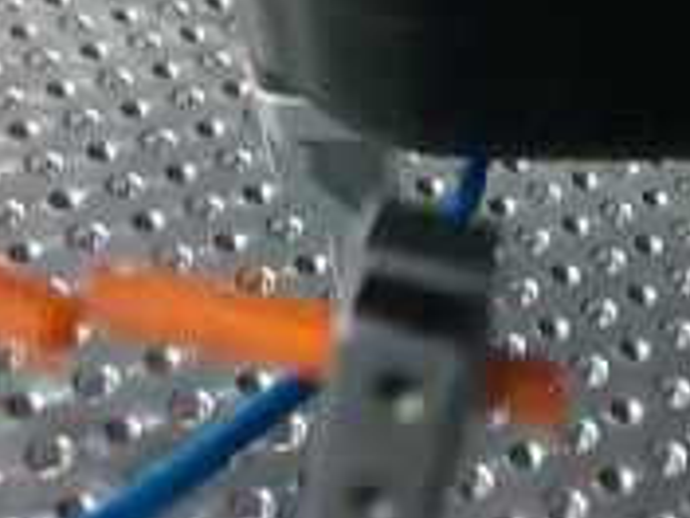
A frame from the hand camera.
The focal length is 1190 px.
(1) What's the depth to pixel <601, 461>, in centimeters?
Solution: 25.1 centimeters
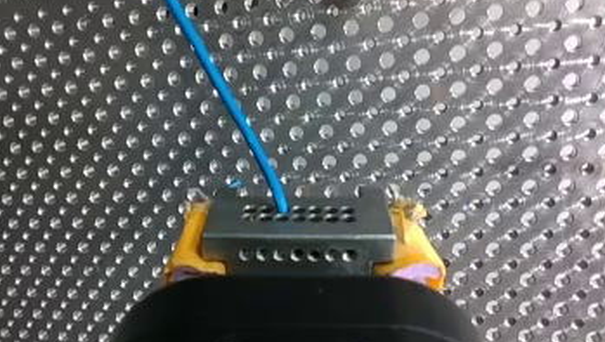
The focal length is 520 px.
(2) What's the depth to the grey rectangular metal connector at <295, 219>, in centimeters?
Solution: 12.2 centimeters
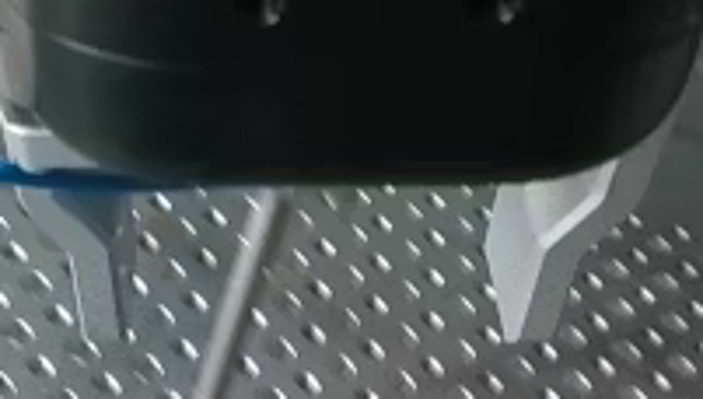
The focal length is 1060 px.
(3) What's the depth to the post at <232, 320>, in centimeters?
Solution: 26.4 centimeters
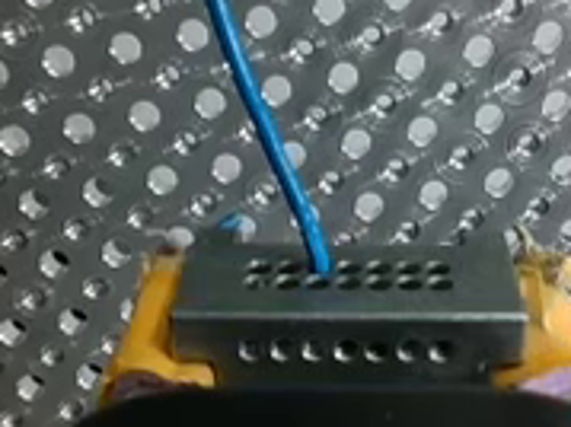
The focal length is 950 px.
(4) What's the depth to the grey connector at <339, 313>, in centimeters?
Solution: 11.5 centimeters
